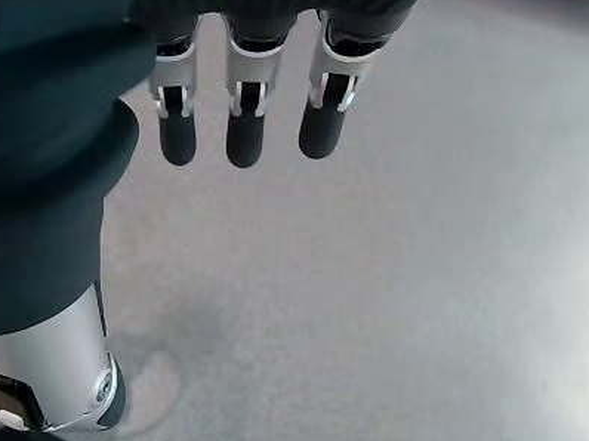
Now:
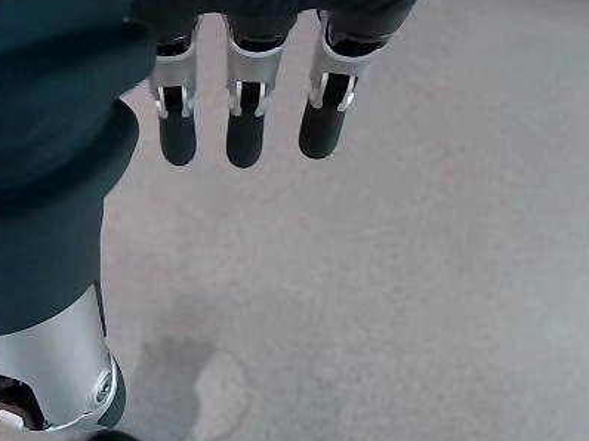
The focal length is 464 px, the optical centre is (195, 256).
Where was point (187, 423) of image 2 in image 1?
hidden
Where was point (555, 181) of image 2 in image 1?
[454, 172]
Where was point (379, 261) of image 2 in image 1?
[297, 244]
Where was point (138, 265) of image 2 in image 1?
hidden
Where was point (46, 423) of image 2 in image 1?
on the gripper
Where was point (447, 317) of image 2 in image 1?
[358, 298]
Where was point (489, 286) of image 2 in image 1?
[395, 268]
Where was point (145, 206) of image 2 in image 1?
hidden
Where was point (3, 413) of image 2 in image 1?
on the gripper
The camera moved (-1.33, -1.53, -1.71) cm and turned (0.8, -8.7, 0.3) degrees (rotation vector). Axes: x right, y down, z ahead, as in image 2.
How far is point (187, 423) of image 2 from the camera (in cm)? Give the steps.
In image 1: hidden, so can't triangulate
Depth ≈ 56.2 cm
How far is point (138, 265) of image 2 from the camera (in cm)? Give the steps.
In image 1: hidden, so can't triangulate
Depth ≈ 63.1 cm
